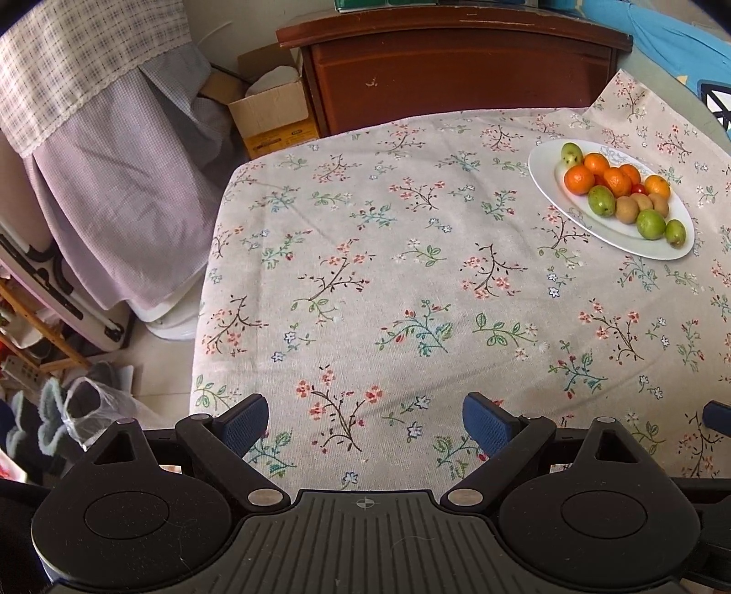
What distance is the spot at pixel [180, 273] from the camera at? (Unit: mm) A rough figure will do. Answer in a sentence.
The spot at pixel [180, 273] sits about 544 millimetres away.
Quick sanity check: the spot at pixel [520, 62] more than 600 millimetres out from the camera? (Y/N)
N
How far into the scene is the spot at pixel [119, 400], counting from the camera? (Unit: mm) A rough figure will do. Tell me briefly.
Estimated at 438 millimetres.
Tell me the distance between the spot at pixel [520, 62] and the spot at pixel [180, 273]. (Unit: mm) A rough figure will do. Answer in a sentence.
It comes to 634 millimetres.
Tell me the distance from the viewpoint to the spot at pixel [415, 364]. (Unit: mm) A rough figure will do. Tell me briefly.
About 215 millimetres.
